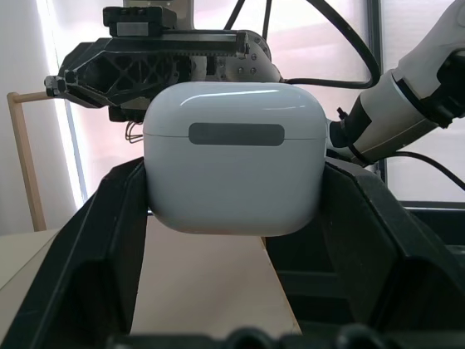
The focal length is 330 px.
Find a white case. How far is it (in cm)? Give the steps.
Position in the image: (235, 149)
Opposite edges: (145, 157), (324, 160)
Size in the image = √((324 − 145)² + (160 − 157)²) = 179 px
Real size ≈ 4.9 cm
Depth = focal length × real size ÷ size in the image = 330 × 4.9 ÷ 179 = 9.0 cm
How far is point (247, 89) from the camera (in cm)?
8.6
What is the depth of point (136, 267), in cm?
7.9
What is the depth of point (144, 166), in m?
0.095
